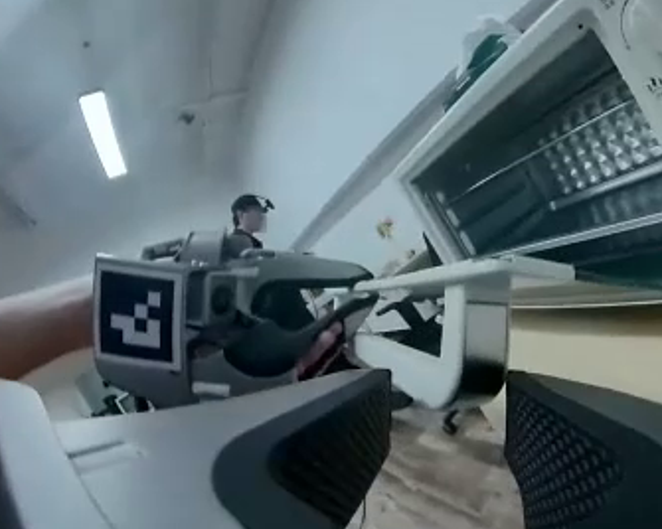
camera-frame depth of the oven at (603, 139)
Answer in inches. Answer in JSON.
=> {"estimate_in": 11.3}
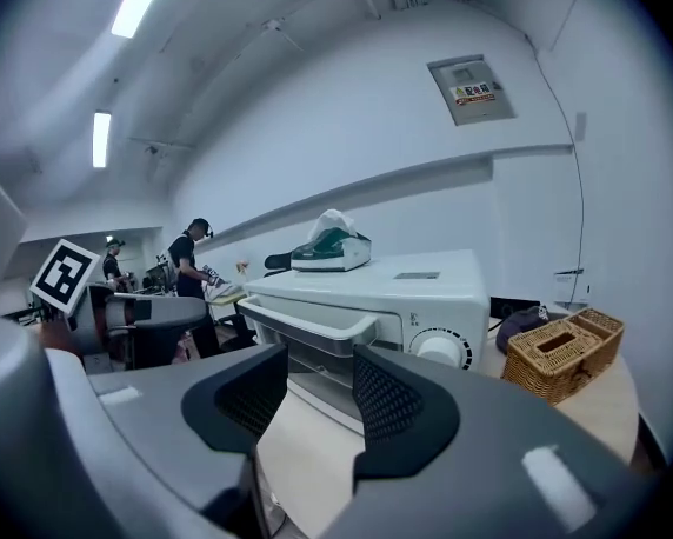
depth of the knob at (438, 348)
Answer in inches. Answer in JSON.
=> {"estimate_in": 4.8}
